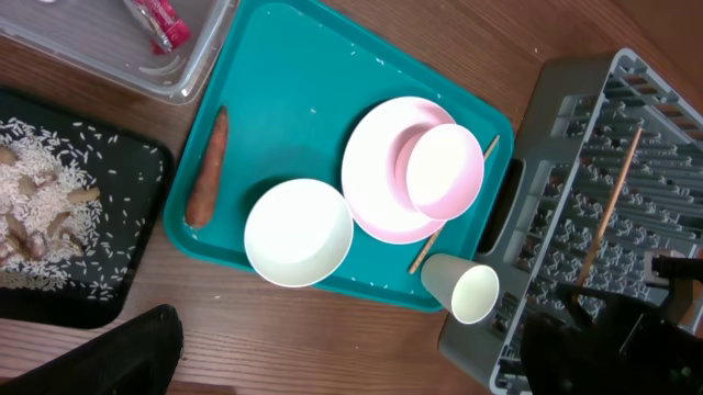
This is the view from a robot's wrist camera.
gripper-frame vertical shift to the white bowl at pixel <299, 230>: 14 cm down
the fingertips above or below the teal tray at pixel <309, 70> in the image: below
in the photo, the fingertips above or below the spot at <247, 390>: above
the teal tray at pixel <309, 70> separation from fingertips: 36 cm
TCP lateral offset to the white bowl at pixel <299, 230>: 6 cm left
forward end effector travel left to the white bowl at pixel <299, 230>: 28 cm
